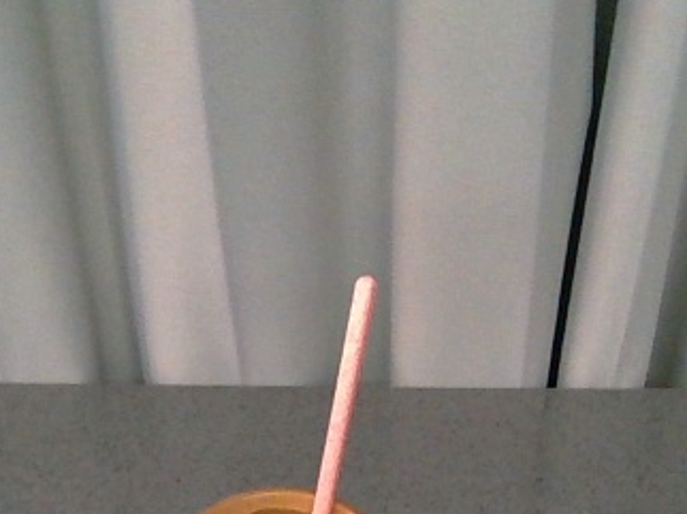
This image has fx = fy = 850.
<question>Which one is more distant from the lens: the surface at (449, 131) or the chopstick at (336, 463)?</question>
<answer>surface at (449, 131)</answer>
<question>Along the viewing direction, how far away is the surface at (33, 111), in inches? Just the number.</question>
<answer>22.4</answer>
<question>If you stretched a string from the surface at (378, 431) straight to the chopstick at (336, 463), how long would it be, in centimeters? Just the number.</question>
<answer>27.9</answer>
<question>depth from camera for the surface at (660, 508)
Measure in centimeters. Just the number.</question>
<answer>51.6</answer>
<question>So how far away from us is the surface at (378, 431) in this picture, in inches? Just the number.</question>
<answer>23.2</answer>
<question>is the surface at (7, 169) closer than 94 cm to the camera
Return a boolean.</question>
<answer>true</answer>
